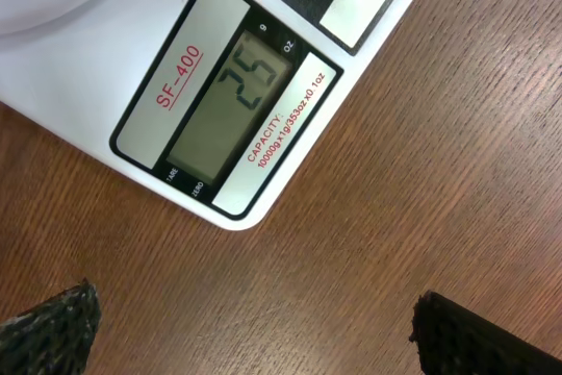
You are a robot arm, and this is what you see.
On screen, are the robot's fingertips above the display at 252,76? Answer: No
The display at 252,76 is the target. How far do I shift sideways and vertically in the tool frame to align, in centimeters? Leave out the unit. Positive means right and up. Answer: -0.3, 5.6
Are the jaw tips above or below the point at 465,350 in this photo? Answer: Above
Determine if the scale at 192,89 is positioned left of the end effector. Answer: Yes
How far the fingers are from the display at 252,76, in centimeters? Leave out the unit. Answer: 7.5
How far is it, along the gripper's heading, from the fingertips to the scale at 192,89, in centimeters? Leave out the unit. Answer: 4.7
